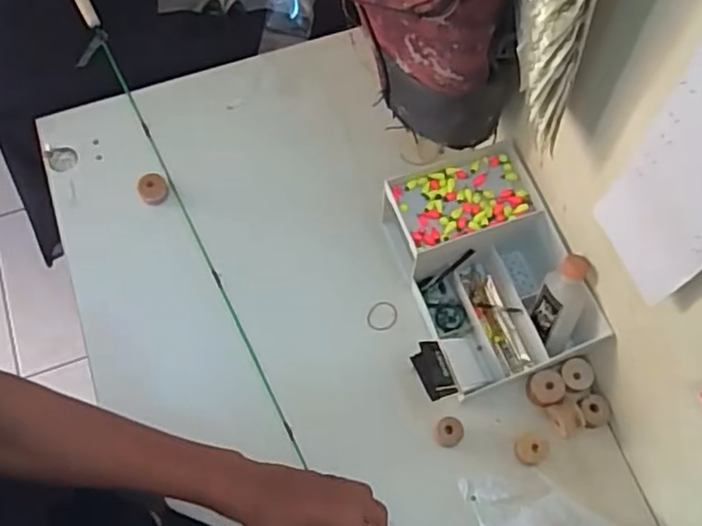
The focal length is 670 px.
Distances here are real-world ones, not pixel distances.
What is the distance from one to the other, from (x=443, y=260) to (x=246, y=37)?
1.306ft

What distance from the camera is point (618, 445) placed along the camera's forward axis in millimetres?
692

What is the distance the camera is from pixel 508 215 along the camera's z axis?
686 millimetres

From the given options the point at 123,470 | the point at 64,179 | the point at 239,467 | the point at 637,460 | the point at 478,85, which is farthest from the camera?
the point at 64,179

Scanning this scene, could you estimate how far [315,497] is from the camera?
1.814 ft

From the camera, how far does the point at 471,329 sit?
725 mm

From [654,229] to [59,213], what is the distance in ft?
2.089

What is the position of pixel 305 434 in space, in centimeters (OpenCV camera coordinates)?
(-4.8, 18.0, 70.0)

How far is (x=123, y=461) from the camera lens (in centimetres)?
47.2

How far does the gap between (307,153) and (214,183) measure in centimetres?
11.7

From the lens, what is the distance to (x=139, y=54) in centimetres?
84.3

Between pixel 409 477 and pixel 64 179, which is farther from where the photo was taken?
pixel 64 179

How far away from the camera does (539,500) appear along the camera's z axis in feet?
2.168

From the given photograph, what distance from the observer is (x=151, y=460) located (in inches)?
19.13

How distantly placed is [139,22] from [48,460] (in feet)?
2.012

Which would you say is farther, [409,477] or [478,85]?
[409,477]

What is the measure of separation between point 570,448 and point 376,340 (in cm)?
22.8

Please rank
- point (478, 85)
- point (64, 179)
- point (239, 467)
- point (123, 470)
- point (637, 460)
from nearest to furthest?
1. point (123, 470)
2. point (239, 467)
3. point (478, 85)
4. point (637, 460)
5. point (64, 179)

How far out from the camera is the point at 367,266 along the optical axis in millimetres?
759

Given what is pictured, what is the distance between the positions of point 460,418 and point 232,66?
20.23 inches

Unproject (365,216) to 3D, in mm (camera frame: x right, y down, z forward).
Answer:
(17, -54, 779)

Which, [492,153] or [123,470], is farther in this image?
[492,153]

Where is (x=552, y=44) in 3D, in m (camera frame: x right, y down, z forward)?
(0.136, -0.148, 0.451)
